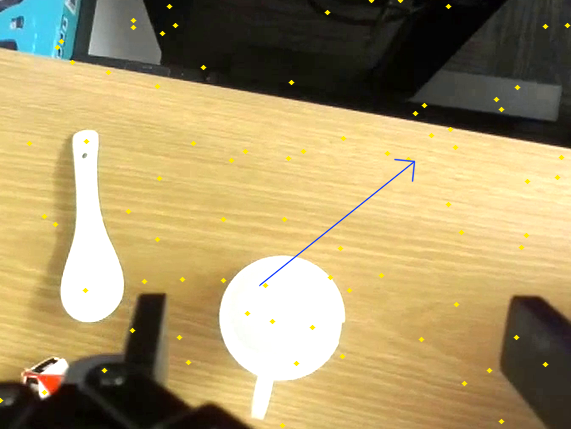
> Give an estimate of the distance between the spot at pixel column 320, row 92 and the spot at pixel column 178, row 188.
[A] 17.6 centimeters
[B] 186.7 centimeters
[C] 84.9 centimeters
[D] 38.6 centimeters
[C]
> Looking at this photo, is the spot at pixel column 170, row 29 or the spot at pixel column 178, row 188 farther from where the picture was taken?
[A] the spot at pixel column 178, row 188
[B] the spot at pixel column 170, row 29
[B]
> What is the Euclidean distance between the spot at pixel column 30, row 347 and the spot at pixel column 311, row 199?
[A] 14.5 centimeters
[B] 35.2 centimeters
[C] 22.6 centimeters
[C]
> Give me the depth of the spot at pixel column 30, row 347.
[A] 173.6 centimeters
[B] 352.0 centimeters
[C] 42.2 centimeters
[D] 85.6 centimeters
[C]
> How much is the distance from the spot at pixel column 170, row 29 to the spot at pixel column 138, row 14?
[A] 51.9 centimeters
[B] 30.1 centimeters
[B]
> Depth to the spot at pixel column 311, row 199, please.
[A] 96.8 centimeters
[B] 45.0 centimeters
[B]
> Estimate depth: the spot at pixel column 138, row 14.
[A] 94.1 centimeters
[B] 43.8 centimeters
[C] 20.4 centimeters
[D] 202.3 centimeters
[A]
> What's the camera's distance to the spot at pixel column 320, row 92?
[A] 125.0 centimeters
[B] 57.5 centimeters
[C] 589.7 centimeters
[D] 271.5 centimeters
[A]
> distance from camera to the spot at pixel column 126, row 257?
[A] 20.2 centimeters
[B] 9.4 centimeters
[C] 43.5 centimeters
[C]
